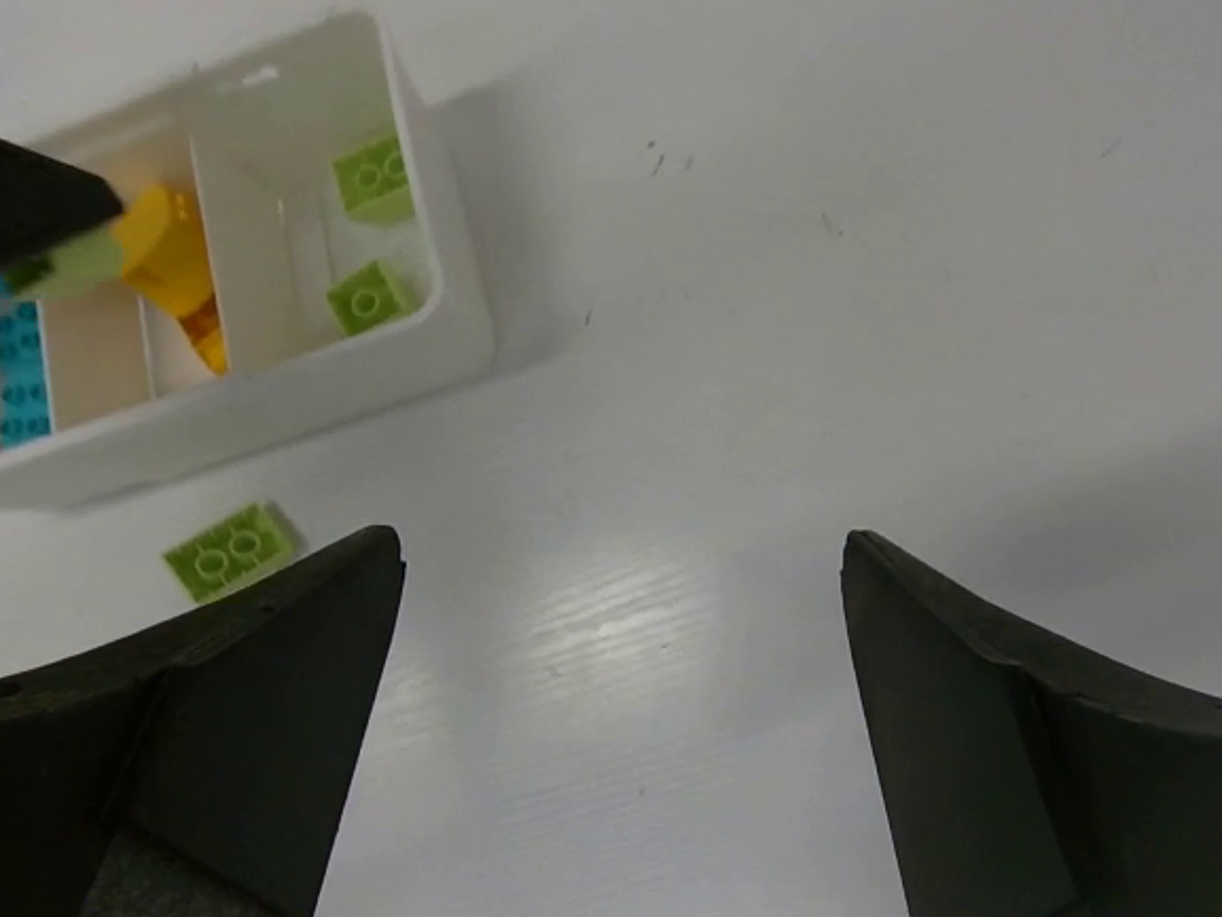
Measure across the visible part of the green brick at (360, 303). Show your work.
True size ≈ 3.6 cm
Endpoints: (335, 316), (403, 282)
Size in pixels = sqrt((403 - 335)^2 + (316 - 282)^2) = 76 px
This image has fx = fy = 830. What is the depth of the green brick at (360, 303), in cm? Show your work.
Depth = focal length * true size / size in pixels = 830 * 3.6 / 76 = 39.3 cm
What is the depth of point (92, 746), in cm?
6.9
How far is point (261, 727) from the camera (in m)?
0.098
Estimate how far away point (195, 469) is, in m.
0.411
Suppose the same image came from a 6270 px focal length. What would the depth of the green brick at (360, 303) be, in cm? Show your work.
Depth = focal length * true size / size in pixels = 6270 * 3.6 / 76 = 297.0 cm
